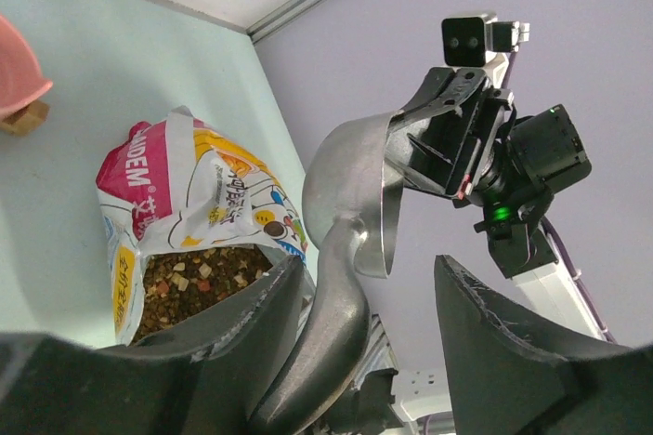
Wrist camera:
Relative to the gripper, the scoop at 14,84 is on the left.
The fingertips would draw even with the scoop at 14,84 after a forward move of 26.4 centimetres.
